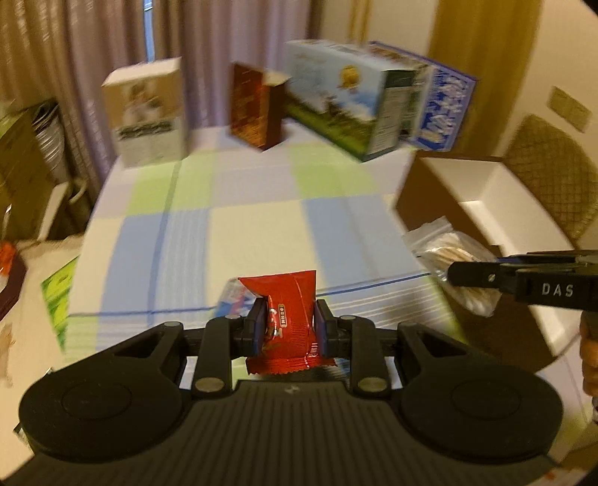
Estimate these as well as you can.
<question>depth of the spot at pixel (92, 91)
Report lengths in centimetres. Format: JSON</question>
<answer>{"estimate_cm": 96.1}</answer>
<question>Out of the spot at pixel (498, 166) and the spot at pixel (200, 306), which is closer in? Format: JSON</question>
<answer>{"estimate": "spot at pixel (200, 306)"}</answer>
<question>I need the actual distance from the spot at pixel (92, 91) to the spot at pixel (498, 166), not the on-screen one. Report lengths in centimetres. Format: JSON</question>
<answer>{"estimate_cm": 159.2}</answer>
